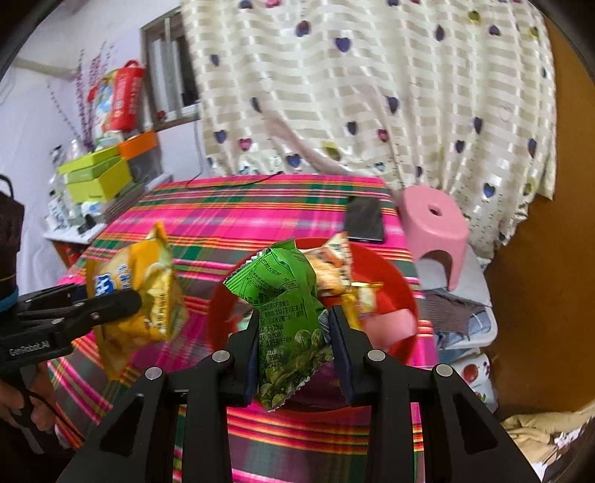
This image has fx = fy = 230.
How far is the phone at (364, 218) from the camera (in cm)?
44.2
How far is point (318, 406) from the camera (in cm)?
16.7
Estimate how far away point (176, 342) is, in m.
0.244
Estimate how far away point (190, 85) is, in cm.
67.8
